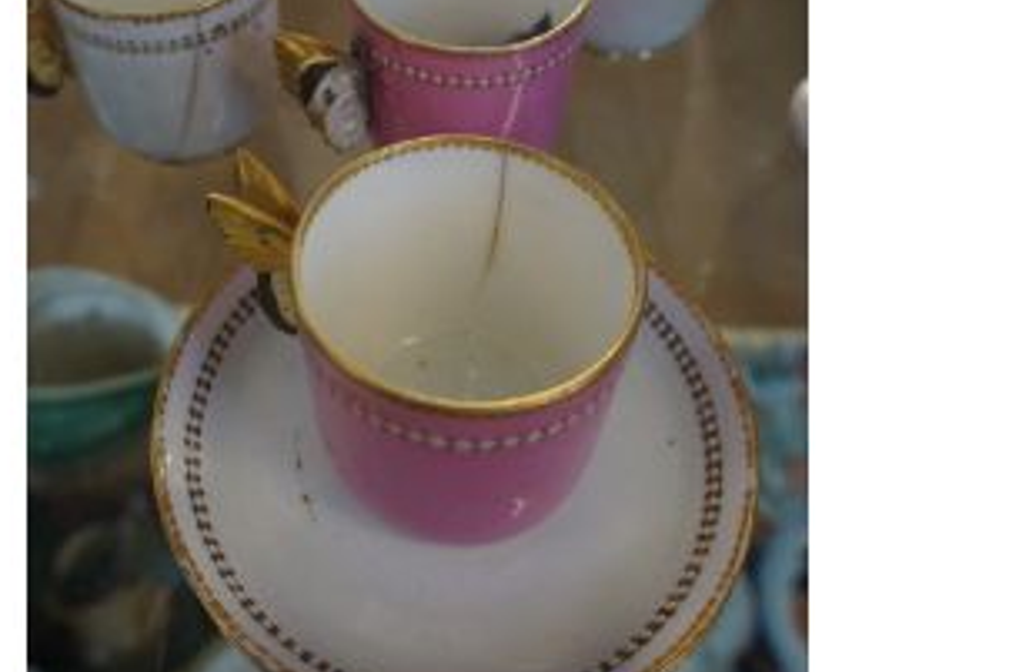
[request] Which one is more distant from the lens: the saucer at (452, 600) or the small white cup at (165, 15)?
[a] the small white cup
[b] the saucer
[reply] [a]
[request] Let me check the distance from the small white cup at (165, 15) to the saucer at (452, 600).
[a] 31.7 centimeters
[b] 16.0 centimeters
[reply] [b]
